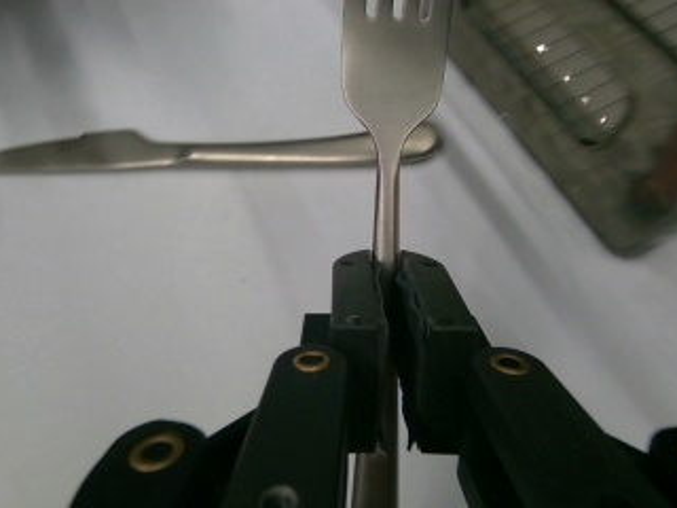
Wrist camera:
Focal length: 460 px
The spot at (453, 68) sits 20.9 cm from the camera.
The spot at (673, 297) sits 16.5 cm from the camera.
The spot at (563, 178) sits 17.7 cm from the camera.
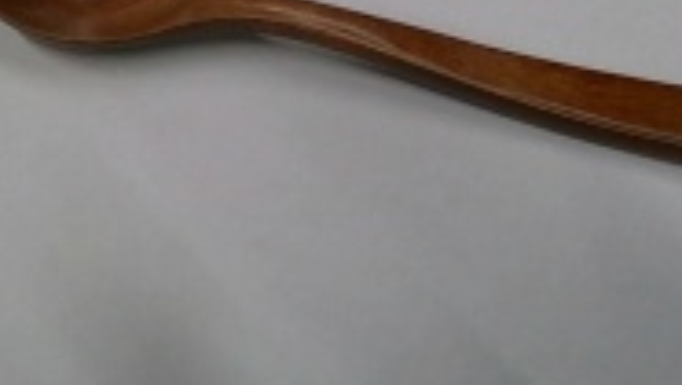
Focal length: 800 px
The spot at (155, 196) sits 15.0 cm from the camera.
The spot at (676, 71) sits 15.9 cm from the camera.
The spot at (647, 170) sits 14.7 cm from the camera.
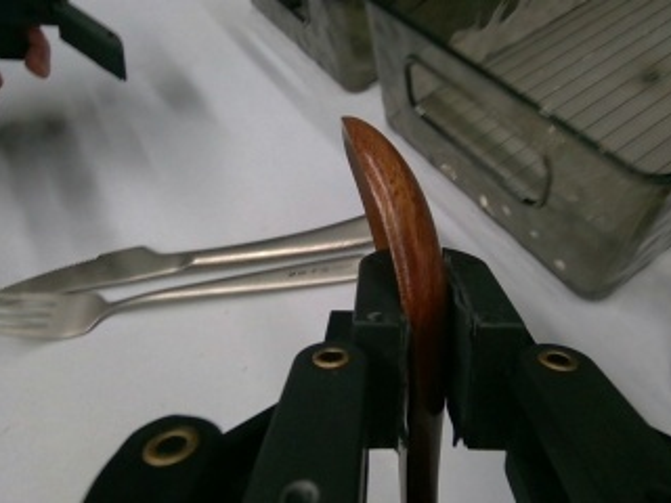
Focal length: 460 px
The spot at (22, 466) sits 19.7 cm from the camera.
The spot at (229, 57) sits 32.4 cm from the camera.
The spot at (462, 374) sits 7.6 cm from the camera.
